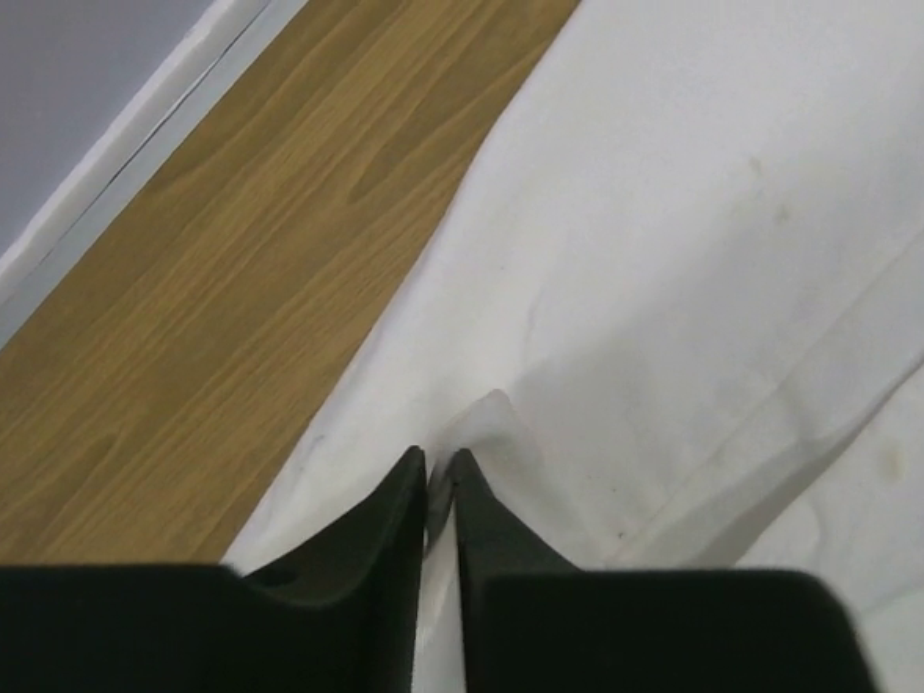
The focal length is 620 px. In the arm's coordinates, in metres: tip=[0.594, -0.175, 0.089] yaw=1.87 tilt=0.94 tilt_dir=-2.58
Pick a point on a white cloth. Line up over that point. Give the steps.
White cloth: pixel (687, 270)
Going straight down, the gripper lands at: (496, 445)
Gap right in the image ≈ 0.058 m
Gap up in the image ≈ 0.052 m
Image right, in the arm's axes = (cos(yaw), sin(yaw)) = (cos(1.87), sin(1.87)) = (-0.295, 0.956)
Image up, in the arm's axes = (-sin(yaw), cos(yaw)) = (-0.956, -0.295)
Move = gap right × image right + gap up × image up = 0.058 × (-0.295, 0.956) + 0.052 × (-0.956, -0.295) = (-0.067, 0.040) m
New position = tip + move = (0.594, -0.175) + (-0.067, 0.040) = (0.527, -0.135) m
Distance to move = √((-0.067)² + 0.040²) = 0.078 m
Lined up to begin with (within 0.02 m)? 0.078 ≥ 0.02, so no
